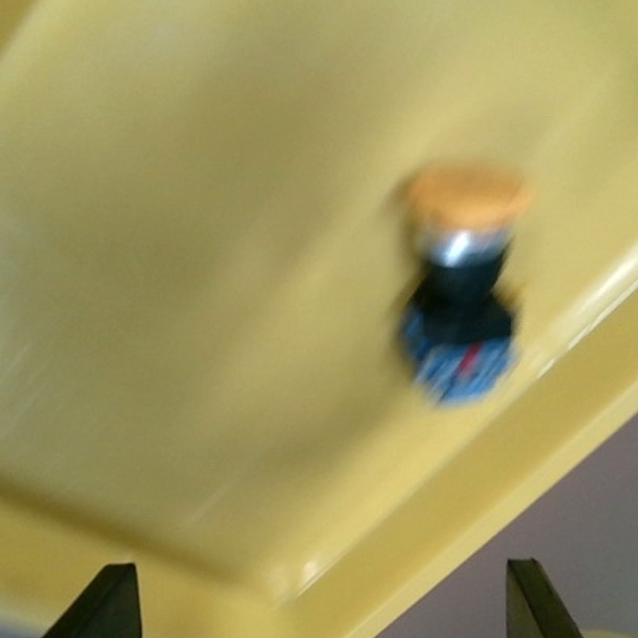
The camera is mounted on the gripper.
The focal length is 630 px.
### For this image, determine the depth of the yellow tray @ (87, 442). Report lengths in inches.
8.9

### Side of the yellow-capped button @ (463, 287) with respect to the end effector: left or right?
right

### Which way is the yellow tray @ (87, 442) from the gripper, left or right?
left

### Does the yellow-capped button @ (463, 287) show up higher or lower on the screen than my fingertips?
higher

